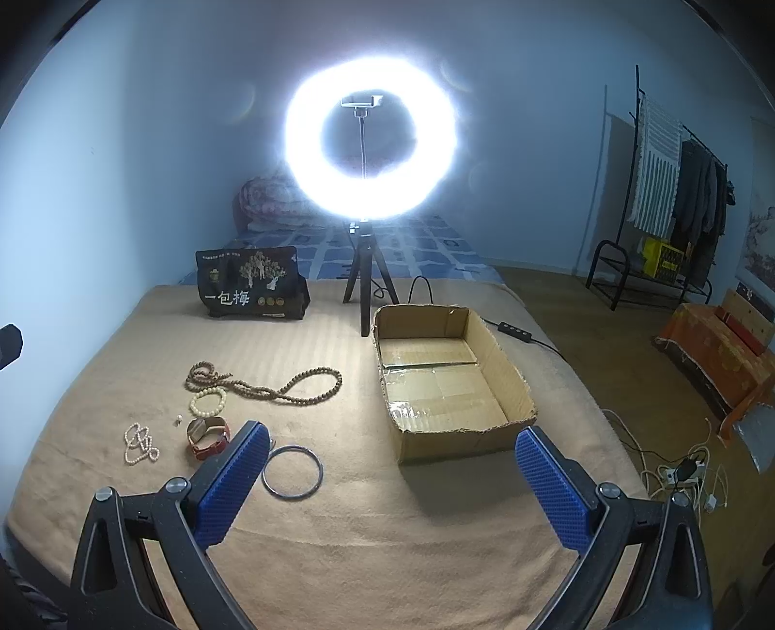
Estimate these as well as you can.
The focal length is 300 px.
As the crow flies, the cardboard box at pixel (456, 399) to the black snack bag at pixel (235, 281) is 46 centimeters.
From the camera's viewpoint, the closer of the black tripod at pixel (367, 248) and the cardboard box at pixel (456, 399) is the cardboard box.
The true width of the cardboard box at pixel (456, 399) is 19 centimeters.
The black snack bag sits 53 centimeters from the camera.
